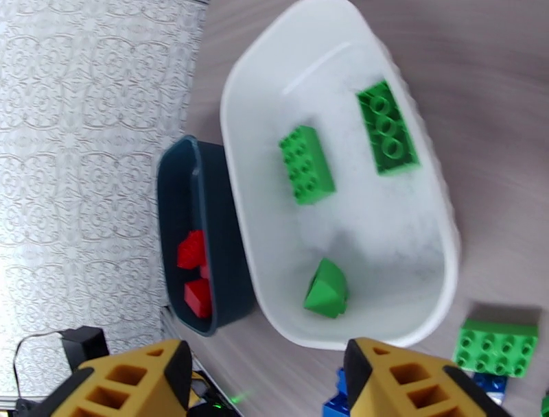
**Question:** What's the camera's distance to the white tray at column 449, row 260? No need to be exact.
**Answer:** It's about 11 cm away.

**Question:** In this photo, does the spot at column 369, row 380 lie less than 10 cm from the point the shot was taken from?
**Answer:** yep

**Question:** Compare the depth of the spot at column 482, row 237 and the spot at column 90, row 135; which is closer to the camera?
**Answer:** It's the spot at column 482, row 237.

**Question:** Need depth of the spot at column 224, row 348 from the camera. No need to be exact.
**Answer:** The camera is 42 cm from the spot at column 224, row 348.

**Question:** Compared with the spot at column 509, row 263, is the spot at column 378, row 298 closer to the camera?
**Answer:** nope

